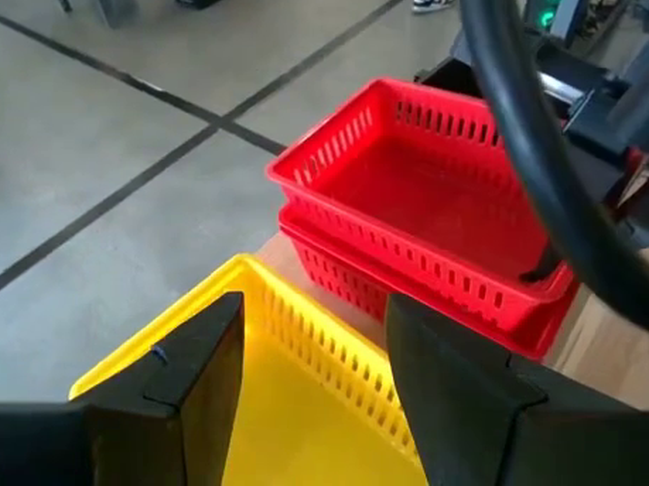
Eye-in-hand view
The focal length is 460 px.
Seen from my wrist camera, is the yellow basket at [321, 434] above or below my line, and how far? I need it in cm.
Down by 13.0 centimeters.
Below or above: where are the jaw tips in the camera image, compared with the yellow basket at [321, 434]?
Above.
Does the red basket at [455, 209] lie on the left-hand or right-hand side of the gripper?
Right.
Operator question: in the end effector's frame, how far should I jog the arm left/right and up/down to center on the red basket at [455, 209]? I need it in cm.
Right by 11.0 centimeters, down by 3.6 centimeters.
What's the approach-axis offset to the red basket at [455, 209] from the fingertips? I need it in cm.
20.9 centimeters.
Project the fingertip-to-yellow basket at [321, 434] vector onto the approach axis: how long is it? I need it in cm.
9.9 centimeters.
